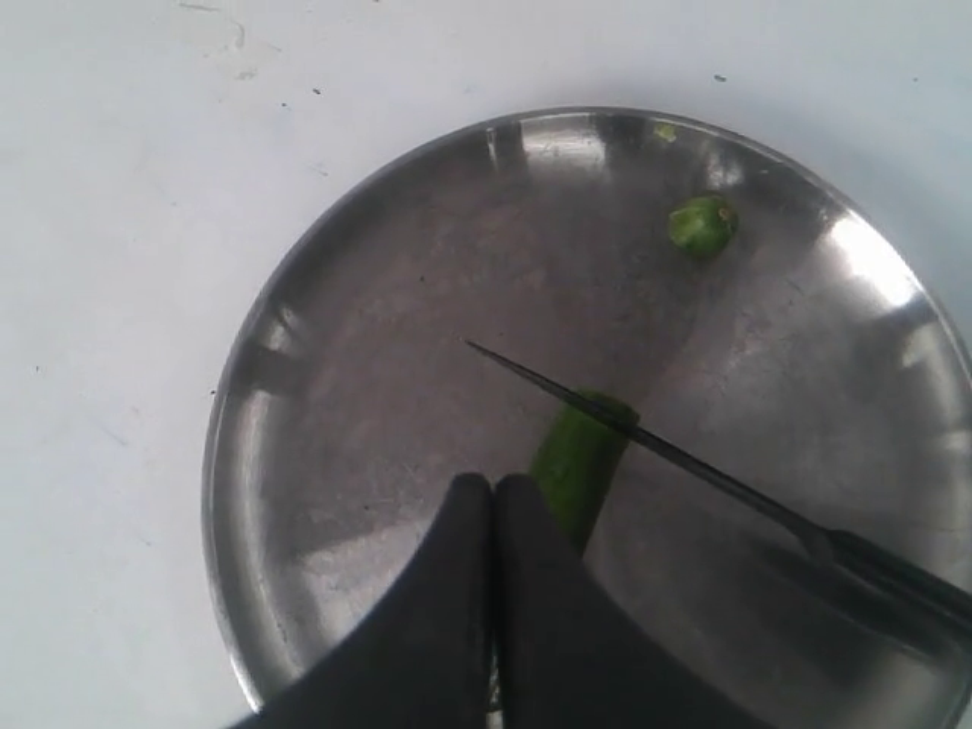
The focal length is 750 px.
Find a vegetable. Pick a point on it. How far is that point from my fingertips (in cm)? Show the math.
Where the fingertips would meet: at (493, 530), depth ≈ 12.0 cm
Vegetable: at (703, 224), depth ≈ 27.5 cm
Forward = object depth - fingertip depth = 27.5 - 12.0 = 15.5 cm
Right of the fingertips ≈ 7.9 cm
Down from the fingertips ≈ -7.1 cm
Distance = √(forward² + right² + down²) = √(15.5² + 7.9² + (-7.1)²) = 18.8 cm
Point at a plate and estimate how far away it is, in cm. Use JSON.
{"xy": [795, 357], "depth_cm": 26.7}
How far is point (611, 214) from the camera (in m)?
0.29
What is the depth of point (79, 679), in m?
0.24
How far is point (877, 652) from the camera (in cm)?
23.8
